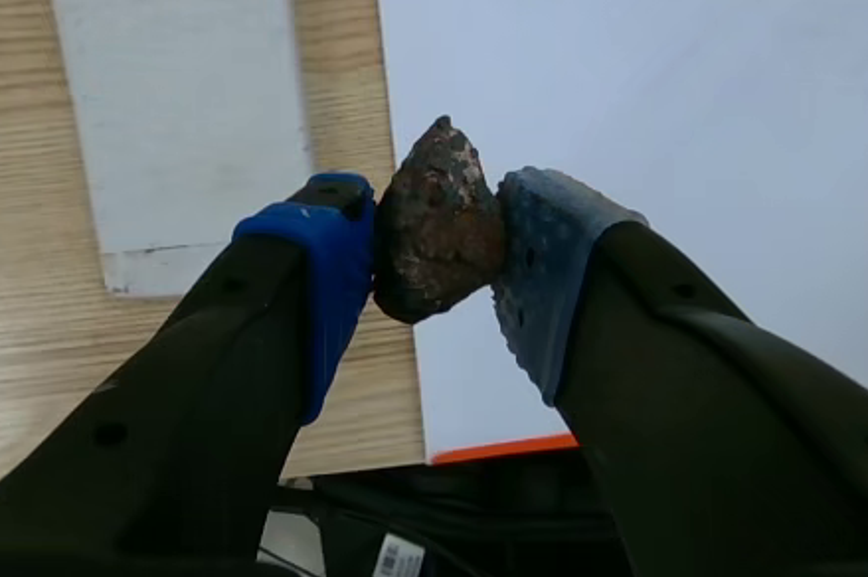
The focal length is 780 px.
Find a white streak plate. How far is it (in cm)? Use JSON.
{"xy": [180, 91], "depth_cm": 20.0}
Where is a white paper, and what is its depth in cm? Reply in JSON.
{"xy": [714, 52], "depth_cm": 21.6}
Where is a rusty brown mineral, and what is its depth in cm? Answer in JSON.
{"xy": [437, 222], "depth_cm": 12.0}
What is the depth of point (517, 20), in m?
0.213
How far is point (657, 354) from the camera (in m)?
0.092
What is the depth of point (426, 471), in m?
0.239
